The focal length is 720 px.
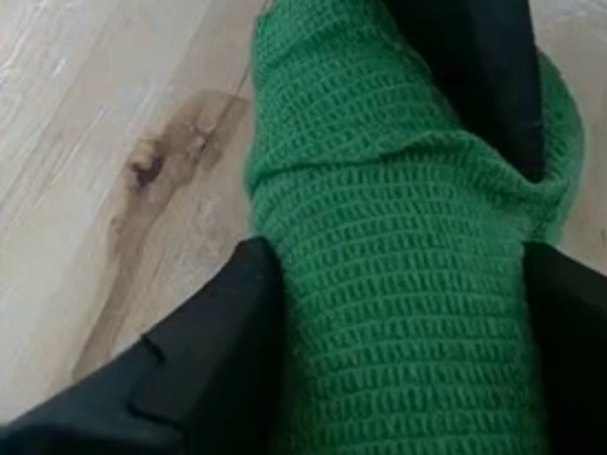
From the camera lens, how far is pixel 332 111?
0.359 ft

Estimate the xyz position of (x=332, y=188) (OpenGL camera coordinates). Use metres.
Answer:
(0.004, 0.006, -0.105)

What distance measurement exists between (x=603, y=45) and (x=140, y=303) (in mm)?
111

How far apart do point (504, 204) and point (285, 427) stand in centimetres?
4.5

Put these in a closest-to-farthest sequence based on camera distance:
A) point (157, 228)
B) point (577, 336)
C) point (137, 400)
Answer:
point (137, 400), point (577, 336), point (157, 228)

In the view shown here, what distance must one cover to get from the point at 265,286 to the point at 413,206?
0.080ft

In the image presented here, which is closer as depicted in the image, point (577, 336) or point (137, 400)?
point (137, 400)

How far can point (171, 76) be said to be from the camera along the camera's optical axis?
0.15 meters

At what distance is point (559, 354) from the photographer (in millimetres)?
89

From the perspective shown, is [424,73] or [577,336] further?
[424,73]

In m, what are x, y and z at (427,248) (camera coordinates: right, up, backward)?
(0.017, -0.003, -0.098)

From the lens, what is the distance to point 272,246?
4.10 inches

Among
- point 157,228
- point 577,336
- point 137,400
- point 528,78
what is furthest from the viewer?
point 157,228

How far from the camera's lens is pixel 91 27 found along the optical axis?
0.16 meters

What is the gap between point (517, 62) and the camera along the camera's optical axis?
0.341 feet

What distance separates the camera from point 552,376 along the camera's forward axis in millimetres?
91

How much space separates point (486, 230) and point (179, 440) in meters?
0.06

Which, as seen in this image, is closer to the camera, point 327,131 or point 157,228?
point 327,131

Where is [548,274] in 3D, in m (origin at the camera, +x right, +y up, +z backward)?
(0.032, -0.006, -0.093)

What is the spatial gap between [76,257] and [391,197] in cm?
6.4

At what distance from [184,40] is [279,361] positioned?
8.7 cm

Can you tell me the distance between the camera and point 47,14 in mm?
160

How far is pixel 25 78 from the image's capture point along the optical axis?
0.501 ft
